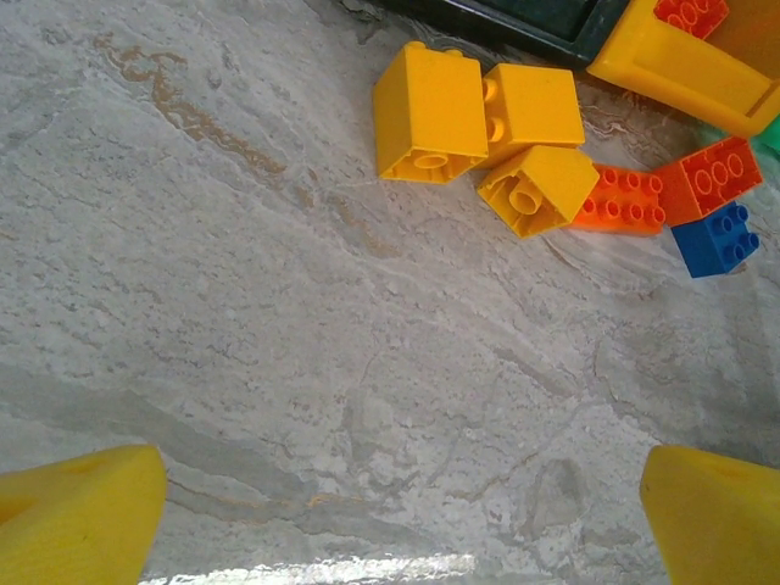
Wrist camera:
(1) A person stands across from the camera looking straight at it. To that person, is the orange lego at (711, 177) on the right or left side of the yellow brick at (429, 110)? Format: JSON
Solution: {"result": "left"}
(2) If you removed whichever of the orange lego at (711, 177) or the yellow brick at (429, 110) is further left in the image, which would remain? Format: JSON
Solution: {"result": "the orange lego"}
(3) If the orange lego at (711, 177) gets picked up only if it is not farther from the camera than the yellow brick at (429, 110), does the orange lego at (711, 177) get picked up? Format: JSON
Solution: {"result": "no"}
